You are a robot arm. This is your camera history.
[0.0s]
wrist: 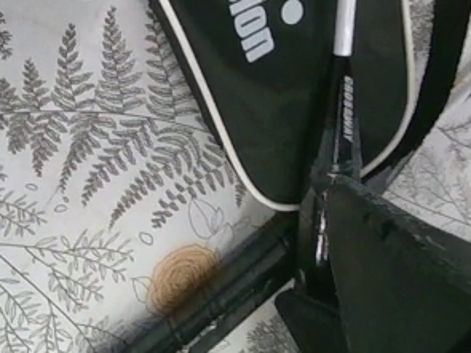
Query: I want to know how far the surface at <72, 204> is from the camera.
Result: 0.258 m
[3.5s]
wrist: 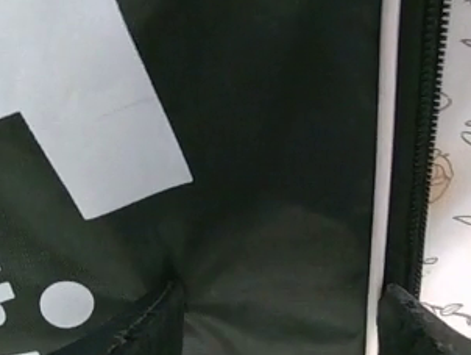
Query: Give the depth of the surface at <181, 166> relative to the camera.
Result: 0.132 m
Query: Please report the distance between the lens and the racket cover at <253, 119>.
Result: 0.128 m
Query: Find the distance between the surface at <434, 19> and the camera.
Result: 0.124 m
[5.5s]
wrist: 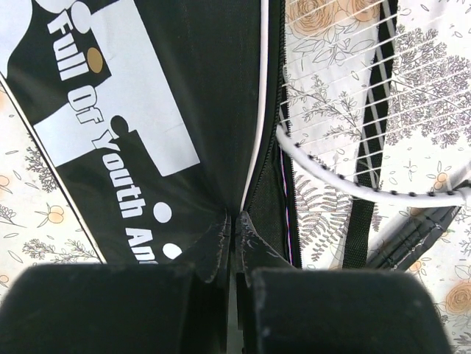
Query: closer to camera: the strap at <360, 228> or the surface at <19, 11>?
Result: the surface at <19, 11>
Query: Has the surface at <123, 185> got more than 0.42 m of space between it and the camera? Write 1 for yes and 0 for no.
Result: 0
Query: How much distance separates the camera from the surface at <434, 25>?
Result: 0.217 m
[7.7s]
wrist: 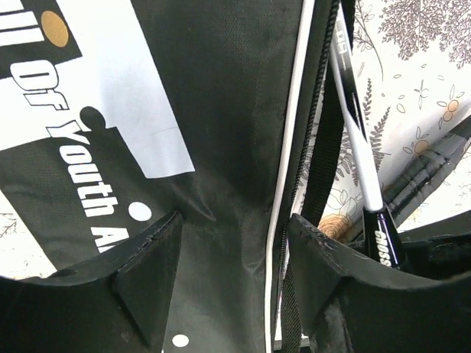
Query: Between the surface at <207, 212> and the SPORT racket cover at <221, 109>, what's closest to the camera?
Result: the SPORT racket cover at <221, 109>
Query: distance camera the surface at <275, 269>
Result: 0.179 m
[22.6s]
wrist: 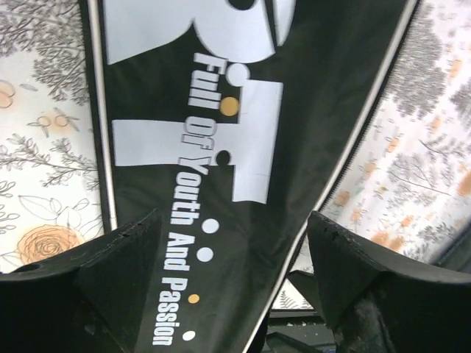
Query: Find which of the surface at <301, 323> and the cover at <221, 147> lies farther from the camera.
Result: the surface at <301, 323>
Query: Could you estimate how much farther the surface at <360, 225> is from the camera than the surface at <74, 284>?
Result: 0.268 m
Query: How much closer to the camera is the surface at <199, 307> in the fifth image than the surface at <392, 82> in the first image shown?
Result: 0.069 m
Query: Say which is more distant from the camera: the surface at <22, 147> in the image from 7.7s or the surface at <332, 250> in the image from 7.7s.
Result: the surface at <22, 147> in the image from 7.7s
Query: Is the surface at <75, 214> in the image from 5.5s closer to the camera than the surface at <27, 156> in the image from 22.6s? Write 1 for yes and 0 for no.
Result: 0
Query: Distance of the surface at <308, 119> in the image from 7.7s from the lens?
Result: 0.136 m
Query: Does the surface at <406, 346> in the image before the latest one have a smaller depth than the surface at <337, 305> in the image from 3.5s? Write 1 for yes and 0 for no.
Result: 1
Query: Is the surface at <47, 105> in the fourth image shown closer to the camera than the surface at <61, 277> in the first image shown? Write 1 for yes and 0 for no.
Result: 1
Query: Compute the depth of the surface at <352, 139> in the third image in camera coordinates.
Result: 0.234 m
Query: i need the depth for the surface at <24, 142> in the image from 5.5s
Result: 0.203 m
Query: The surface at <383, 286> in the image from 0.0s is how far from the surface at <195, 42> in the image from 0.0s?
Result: 0.149 m
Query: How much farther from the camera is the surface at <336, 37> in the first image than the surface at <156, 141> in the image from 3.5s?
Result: 0.133 m
